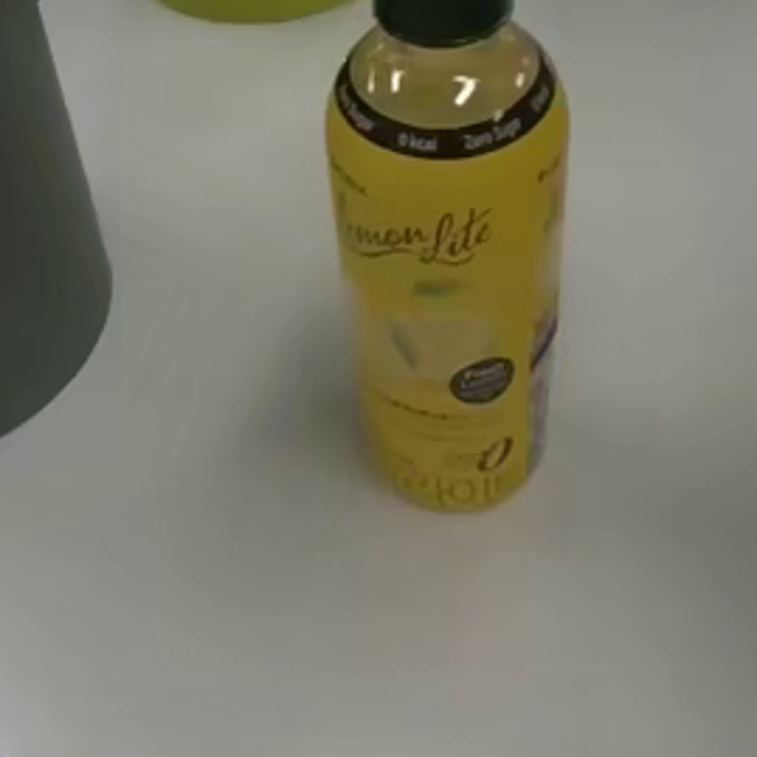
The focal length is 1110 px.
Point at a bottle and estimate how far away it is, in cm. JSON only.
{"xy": [448, 150], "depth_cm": 26.1}
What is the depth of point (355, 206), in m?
0.283
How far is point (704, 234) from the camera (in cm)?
46.3
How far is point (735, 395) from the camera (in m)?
0.418
